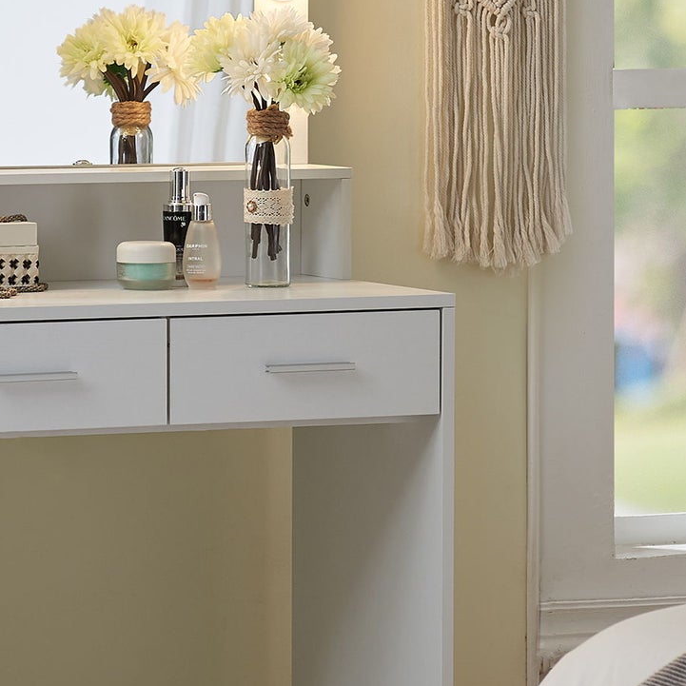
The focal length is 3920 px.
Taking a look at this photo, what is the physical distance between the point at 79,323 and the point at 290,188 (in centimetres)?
68

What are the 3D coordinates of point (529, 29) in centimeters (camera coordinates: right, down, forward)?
(30, -50, 626)

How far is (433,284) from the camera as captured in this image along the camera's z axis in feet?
20.7

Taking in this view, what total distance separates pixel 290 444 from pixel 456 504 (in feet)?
1.04

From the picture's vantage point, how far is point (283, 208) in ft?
18.5

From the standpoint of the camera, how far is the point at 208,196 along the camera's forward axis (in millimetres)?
5929

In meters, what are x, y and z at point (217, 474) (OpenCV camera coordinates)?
(-0.20, 0.21, 6.18)

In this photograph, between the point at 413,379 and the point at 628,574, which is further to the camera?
the point at 628,574

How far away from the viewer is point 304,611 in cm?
609

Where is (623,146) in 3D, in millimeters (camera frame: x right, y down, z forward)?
(474, -332, 6632)

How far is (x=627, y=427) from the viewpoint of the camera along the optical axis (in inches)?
266

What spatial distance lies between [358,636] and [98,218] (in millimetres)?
745

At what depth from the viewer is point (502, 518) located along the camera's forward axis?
642 cm

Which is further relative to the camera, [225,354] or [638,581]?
[638,581]

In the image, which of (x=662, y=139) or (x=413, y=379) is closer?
(x=413, y=379)

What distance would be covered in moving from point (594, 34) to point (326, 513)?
0.97 meters

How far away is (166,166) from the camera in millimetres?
5924

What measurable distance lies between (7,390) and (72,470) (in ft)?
3.28

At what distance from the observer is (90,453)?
604 centimetres

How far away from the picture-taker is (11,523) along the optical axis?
597 cm

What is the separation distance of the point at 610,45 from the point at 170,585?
45.2 inches
